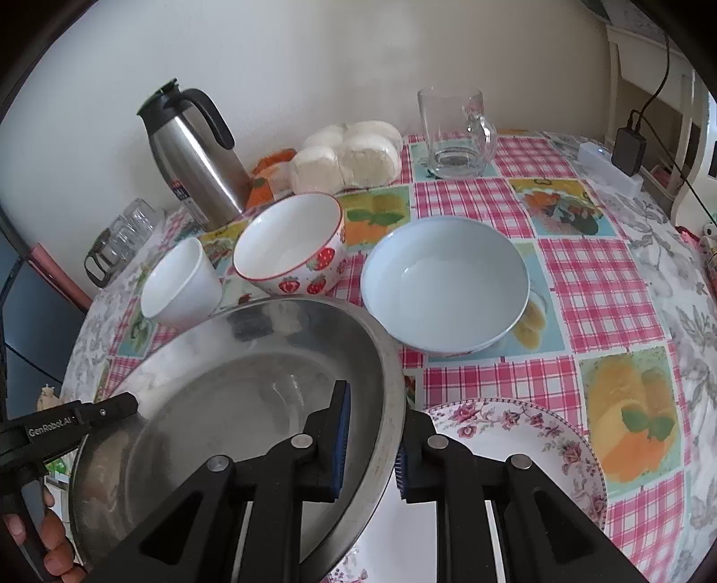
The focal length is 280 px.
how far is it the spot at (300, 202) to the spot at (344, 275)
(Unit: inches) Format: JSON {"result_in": 3.6}
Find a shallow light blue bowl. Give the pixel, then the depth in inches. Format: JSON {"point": [444, 287], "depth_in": 7.9}
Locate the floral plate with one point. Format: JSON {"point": [516, 440]}
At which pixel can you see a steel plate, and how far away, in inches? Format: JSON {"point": [224, 404], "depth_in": 6.0}
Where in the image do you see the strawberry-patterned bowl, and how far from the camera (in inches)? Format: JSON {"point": [291, 242], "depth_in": 11.5}
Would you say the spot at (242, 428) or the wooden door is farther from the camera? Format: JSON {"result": null}
